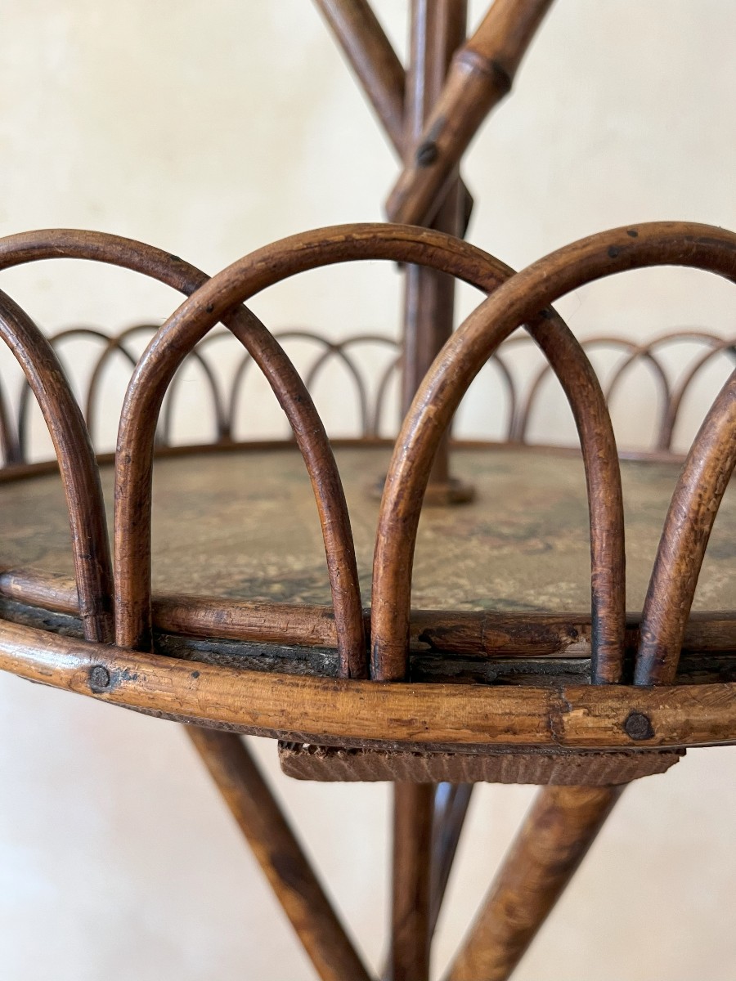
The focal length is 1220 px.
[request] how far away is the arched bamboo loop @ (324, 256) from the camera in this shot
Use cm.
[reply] 26.3
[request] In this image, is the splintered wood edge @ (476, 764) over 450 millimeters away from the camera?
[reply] no
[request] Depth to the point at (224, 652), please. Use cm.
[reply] 29.2
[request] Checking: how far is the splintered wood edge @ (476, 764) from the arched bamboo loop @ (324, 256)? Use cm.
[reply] 12.5
